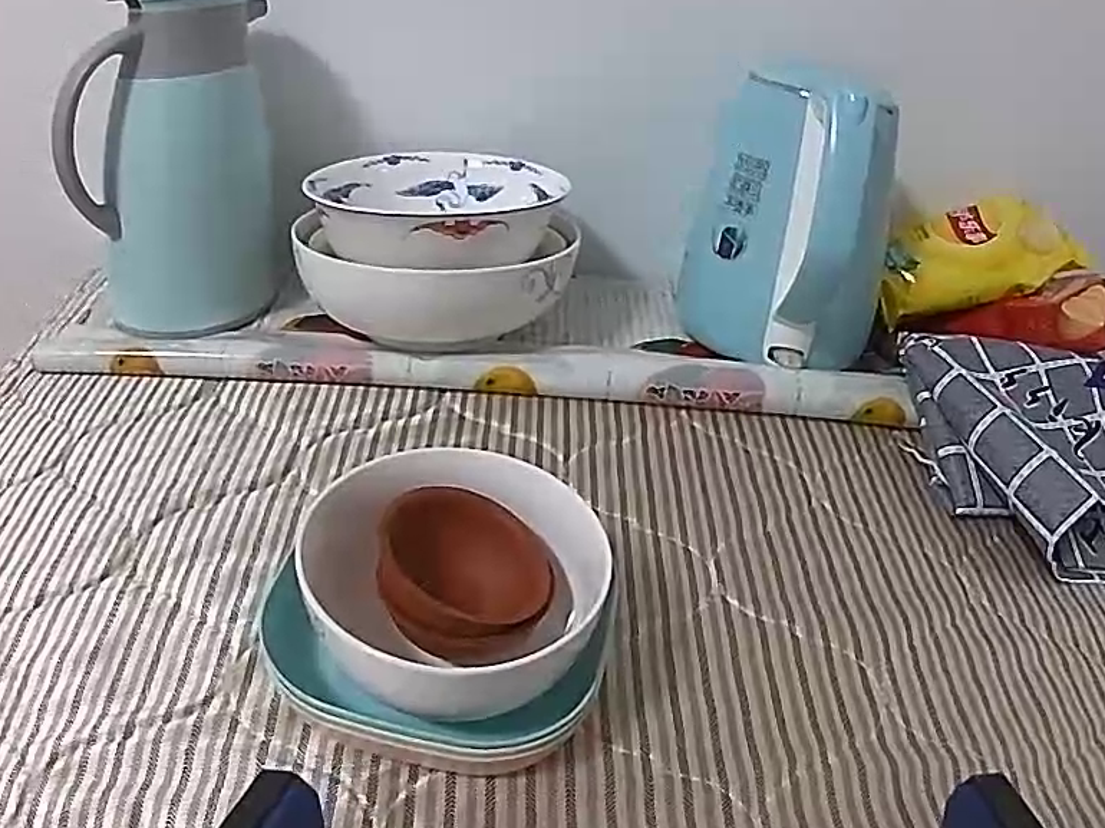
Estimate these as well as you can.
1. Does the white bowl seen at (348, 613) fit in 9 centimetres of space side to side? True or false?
False
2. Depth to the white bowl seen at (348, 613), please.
31.9 centimetres
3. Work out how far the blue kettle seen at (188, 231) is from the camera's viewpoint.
50.4 centimetres
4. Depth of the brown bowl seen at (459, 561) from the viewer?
36.3 centimetres
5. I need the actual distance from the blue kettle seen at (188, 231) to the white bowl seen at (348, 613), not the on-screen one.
35.2 centimetres
